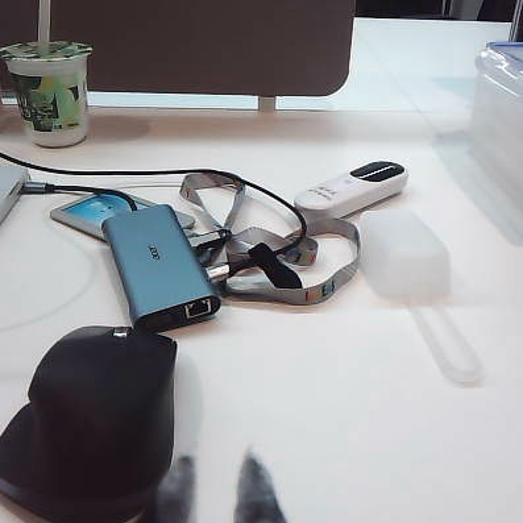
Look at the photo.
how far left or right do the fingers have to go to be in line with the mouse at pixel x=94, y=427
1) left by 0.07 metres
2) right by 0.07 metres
1

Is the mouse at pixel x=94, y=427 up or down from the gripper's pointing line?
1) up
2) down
2

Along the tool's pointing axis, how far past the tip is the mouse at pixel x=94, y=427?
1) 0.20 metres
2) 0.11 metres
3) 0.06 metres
2

